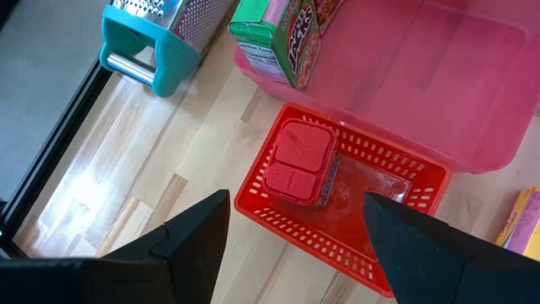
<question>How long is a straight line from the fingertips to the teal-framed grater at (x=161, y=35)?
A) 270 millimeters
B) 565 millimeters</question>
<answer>A)</answer>
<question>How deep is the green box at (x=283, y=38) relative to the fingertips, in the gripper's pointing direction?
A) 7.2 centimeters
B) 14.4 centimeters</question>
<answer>B)</answer>
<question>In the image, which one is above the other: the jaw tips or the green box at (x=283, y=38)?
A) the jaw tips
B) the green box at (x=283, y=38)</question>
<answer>B)</answer>
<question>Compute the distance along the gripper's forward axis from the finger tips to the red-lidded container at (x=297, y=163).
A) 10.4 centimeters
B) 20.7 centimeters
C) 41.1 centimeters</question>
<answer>A)</answer>
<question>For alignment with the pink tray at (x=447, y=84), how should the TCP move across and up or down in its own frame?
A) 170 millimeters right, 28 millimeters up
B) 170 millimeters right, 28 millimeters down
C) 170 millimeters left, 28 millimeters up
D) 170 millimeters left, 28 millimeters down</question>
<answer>A)</answer>
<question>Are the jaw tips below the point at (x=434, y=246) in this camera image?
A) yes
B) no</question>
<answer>B)</answer>
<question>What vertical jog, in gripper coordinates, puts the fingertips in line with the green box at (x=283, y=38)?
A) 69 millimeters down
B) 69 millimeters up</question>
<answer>B)</answer>
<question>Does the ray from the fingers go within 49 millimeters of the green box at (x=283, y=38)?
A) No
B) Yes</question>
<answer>A)</answer>
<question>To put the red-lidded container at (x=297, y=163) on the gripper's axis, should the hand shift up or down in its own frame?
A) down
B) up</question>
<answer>A)</answer>
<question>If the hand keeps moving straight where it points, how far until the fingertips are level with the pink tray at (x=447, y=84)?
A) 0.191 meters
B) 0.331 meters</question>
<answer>A)</answer>
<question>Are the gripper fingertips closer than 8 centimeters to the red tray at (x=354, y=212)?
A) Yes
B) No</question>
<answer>B)</answer>
